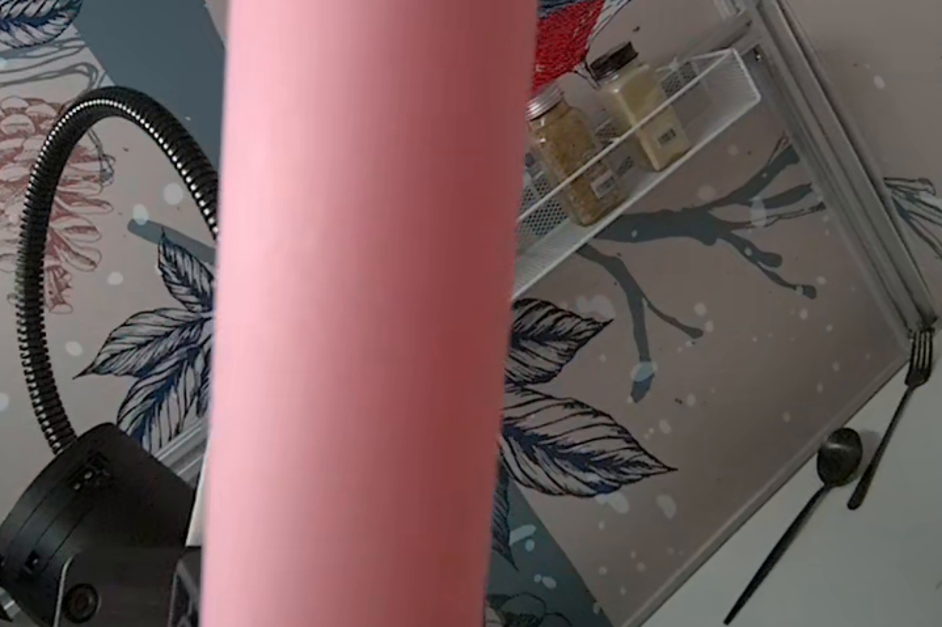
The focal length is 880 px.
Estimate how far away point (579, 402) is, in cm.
88.6
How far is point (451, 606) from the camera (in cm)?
8.3
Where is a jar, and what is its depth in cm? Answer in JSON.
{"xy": [634, 84], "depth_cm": 77.2}
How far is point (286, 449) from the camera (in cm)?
7.9
